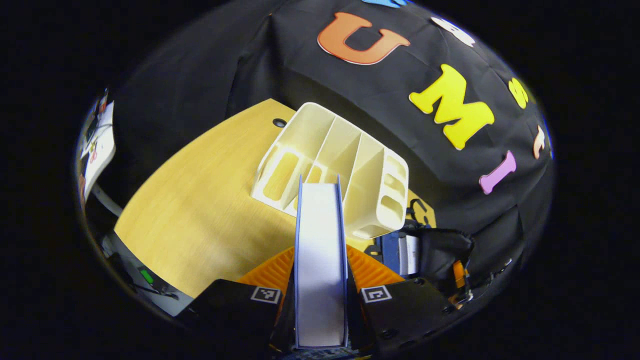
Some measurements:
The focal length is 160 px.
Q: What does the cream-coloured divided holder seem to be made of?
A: It seems to be made of plastic.
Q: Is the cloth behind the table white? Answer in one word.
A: No
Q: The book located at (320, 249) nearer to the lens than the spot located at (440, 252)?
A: Yep
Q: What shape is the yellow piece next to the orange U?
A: It is shaped like the letter M.
